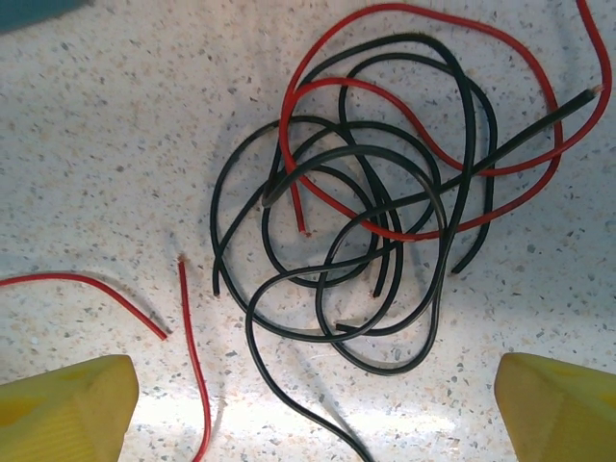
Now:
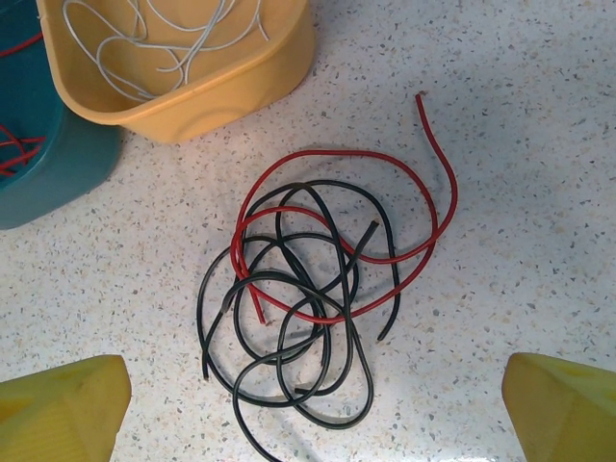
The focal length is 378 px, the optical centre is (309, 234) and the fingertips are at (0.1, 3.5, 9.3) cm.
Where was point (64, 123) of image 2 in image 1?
out of view
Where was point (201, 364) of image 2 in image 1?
[209, 276]
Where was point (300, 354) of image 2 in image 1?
[347, 278]
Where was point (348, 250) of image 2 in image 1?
[435, 152]
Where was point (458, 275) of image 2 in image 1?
[568, 206]
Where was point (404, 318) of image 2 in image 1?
[489, 250]
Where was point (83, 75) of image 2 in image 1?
out of view
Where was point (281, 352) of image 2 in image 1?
[319, 271]
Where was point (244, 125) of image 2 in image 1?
out of view
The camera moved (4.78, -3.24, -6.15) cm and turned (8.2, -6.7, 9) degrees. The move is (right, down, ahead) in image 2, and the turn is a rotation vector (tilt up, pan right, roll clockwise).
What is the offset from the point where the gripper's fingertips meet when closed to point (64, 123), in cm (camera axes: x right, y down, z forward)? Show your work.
In image 1: out of view, so can't triangulate
Depth by eye ≈ 22.3 cm
Right of the camera ≈ -14.6 cm
Down from the camera ≈ -6.7 cm
From the fingertips = (right, down, depth) - fingertips = (-14.6, -6.7, 22.3) - (0.1, 3.5, 9.3) = (-14.7, -10.2, 13.0) cm
Between the fingers? no
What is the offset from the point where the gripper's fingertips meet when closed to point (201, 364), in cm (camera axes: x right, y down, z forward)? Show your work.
In image 1: (209, 276)
Lens distortion: small
With the camera's turn undone = (209, 276) rotated by (-8.2, 6.7, -9) degrees = (265, 342)
Disparity in x = 265 - 201 = 64 px
Pixels from centre = 265 - 309 = -44 px
Depth = (focal length × move right - pixels from centre × move ahead) / disparity = (378 × 4.78 - (-44) × (-6.15)) / 64 = (1806.84 - 270.6) / 64 = 1536.24 / 64 = 24.0 cm
Right of the camera = (x - centre x) × depth / focal length = (201 - 309) × 24.0 / 378 = -6.9 cm
Down from the camera = (y - centre y) × depth / focal length = (364 - 234) × 24.0 / 378 = 8.3 cm
From the fingertips = (right, down, depth) - fingertips = (-6.9, 8.3, 24.0) - (0.1, 3.5, 9.3) = (-7.0, 4.8, 14.7) cm
Between the fingers? no
